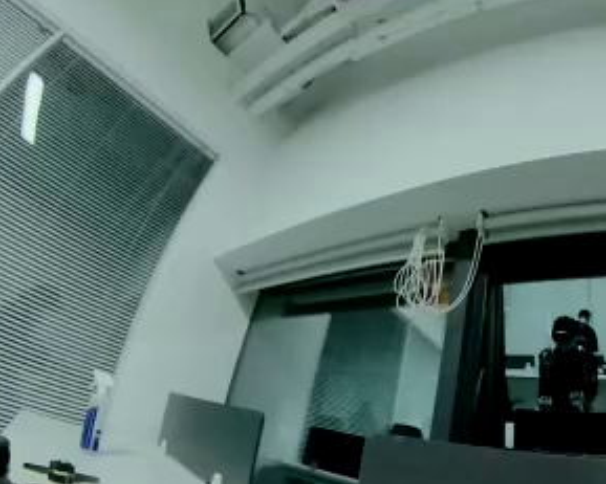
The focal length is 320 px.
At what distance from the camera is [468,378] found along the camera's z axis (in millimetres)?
747

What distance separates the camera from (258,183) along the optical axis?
2119mm

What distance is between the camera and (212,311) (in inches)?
70.94

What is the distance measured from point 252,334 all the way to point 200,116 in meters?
1.311

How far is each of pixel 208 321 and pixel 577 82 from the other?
6.383 feet

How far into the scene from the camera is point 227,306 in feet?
6.123

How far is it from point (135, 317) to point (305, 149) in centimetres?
123.1

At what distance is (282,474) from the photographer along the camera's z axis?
157.3 cm

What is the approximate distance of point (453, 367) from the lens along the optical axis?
2.507ft

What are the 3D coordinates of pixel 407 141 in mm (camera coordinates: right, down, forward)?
(374, -399, 1212)

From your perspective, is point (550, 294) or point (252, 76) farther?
point (252, 76)

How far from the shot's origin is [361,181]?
4.080 ft

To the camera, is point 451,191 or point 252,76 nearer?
point 451,191

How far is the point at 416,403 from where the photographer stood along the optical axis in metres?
1.154

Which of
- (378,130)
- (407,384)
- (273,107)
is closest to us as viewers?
(407,384)

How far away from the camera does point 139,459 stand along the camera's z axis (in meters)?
0.908

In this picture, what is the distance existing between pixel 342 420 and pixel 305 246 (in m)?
0.900

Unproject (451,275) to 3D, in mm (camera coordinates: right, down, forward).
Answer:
(481, 93, 975)

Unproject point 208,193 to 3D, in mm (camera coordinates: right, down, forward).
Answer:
(-535, -280, 1959)

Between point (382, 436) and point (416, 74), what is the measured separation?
1.756m

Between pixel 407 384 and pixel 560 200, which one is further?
pixel 407 384

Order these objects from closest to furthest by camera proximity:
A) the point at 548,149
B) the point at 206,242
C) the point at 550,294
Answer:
the point at 548,149 → the point at 550,294 → the point at 206,242

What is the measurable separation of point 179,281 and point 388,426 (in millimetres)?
1285
